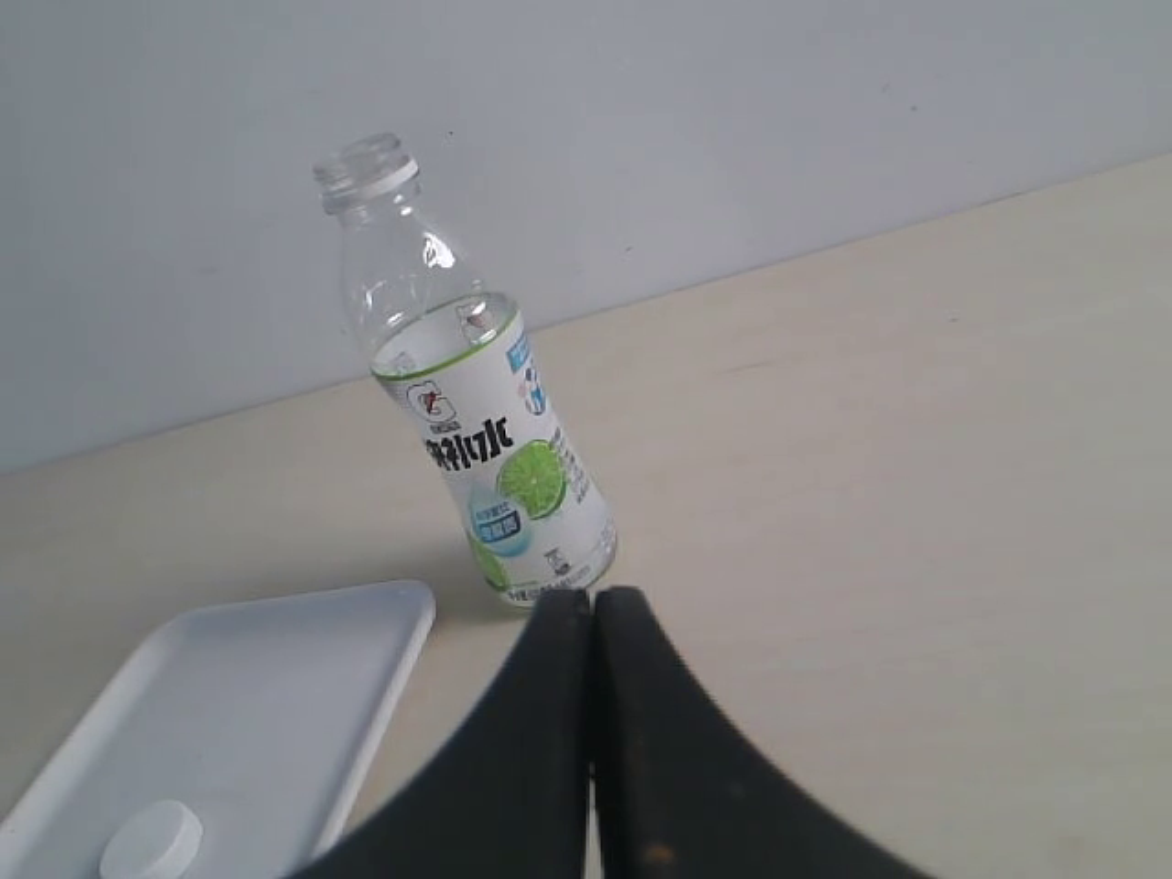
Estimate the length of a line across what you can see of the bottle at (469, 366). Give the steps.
Real span ~ 6.4 cm
Edges: (396, 403), (527, 338)
Span in pixels = sqrt((527 - 396)**2 + (403 - 338)**2) = 146 px
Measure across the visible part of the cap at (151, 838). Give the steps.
Real span ~ 4.2 cm
Edges: (108, 838), (200, 838)
Span in pixels = 200 - 108 = 92 px
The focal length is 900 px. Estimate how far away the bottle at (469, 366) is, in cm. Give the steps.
Distance from the camera = focal length * real span / span in pixels = 900 * 6.4 / 146 = 39.5 cm
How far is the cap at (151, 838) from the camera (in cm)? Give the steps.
Distance from the camera = focal length * real span / span in pixels = 900 * 4.2 / 92 = 41.1 cm
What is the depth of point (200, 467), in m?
0.72
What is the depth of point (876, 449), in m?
0.46
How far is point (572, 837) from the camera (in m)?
0.07
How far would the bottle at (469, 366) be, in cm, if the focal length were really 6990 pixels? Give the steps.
Distance from the camera = focal length * real span / span in pixels = 6990 * 6.4 / 146 = 306.4 cm
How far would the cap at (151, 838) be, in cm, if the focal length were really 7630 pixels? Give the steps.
Distance from the camera = focal length * real span / span in pixels = 7630 * 4.2 / 92 = 348.3 cm
